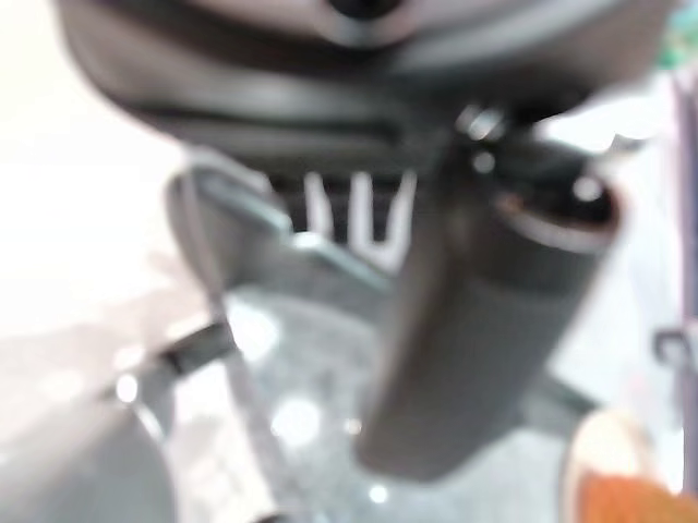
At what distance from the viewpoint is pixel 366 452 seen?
3.87 inches

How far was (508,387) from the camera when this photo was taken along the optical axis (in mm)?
66

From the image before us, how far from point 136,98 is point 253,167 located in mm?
22

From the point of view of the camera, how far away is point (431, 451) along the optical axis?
89 mm

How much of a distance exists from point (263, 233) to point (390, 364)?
19.8 cm

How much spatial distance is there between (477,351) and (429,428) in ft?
0.109

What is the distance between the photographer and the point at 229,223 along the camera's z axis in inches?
10.20

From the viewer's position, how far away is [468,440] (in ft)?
0.269

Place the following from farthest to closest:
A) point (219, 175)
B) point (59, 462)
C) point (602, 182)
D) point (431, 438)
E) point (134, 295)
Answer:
1. point (134, 295)
2. point (219, 175)
3. point (59, 462)
4. point (431, 438)
5. point (602, 182)

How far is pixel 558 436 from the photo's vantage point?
0.320 metres

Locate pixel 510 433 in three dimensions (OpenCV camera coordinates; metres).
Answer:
(0.131, 0.143, 0.296)

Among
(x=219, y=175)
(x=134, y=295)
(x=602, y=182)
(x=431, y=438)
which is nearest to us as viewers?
(x=602, y=182)

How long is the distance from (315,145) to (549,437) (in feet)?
1.188

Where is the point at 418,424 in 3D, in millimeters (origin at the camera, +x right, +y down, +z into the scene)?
(14, 38, 84)

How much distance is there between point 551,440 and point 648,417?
0.652ft

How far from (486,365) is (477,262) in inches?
0.95

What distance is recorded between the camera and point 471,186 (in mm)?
52

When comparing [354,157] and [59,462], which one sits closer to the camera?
[354,157]

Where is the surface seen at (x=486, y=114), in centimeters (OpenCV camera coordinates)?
(2.0, -2.7, 5.5)

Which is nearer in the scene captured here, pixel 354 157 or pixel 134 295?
pixel 354 157

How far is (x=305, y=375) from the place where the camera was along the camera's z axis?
24.3cm

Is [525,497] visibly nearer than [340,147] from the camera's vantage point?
No

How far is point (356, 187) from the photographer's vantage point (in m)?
0.130
